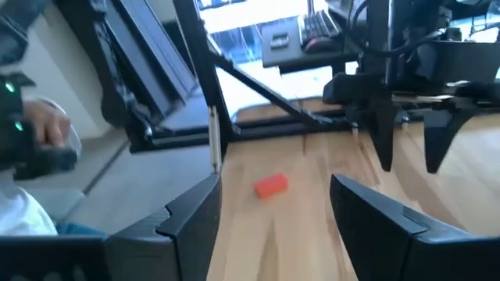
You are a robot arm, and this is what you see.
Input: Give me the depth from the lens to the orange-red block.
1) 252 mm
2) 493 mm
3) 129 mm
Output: 2
